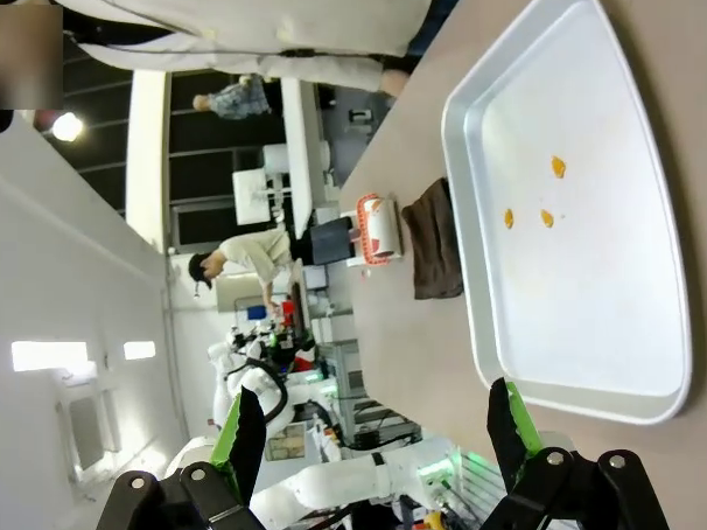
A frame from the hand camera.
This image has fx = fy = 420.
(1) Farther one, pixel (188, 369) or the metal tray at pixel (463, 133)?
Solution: Pixel (188, 369)
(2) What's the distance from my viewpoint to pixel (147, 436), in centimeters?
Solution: Approximately 359 cm
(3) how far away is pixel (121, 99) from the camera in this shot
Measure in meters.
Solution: Approximately 4.96 m
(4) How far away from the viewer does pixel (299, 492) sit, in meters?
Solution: Approximately 0.90 m
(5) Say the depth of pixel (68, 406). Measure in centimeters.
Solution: Approximately 226 cm
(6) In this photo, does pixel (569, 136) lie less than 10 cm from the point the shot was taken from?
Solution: No
